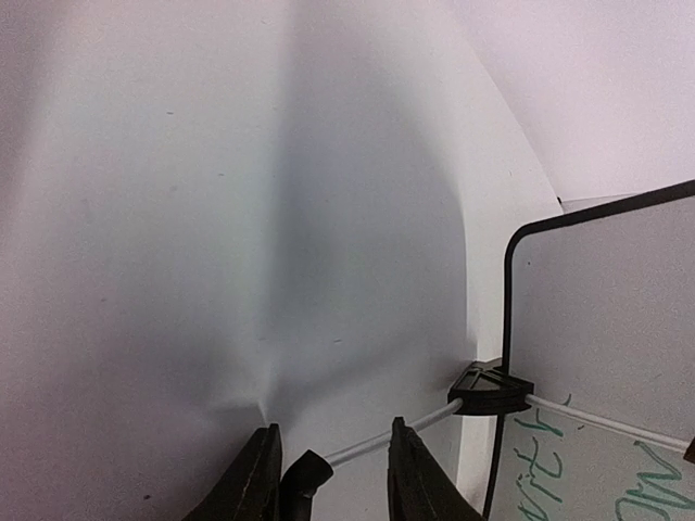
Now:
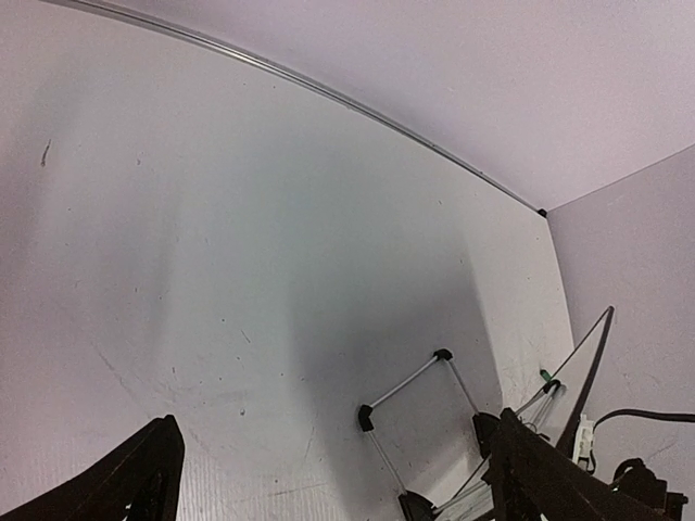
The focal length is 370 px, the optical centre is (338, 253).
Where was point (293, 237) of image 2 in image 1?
[345, 207]
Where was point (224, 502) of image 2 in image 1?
out of view
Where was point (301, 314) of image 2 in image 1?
[344, 414]
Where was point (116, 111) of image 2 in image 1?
out of view
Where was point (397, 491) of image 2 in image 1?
out of view
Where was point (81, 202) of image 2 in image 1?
out of view
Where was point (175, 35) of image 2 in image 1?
out of view
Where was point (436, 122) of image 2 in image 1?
[515, 58]
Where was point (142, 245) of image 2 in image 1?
out of view
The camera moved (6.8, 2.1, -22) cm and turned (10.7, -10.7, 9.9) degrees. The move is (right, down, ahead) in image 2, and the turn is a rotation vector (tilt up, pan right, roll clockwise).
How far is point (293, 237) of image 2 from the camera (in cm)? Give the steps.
Match in image 1: (345, 207)
Lens distortion: small
Without the rotation = (345, 207) rotated by (-10.7, 10.7, -9.9) degrees = (413, 269)
Disparity in x = 413 - 293 = 120 px
Pixels from centre = 413 - 338 = 75 px
Depth = (focal length * move right - pixels from centre * move ahead) / disparity = (370 * 6.8 - 75 * (-22)) / 120 = (2516 - (-1650)) / 120 = 4166 / 120 = 34.7 cm
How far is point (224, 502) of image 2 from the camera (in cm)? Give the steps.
Match in image 1: out of view, so can't triangulate
Depth by eye: about 22.7 cm
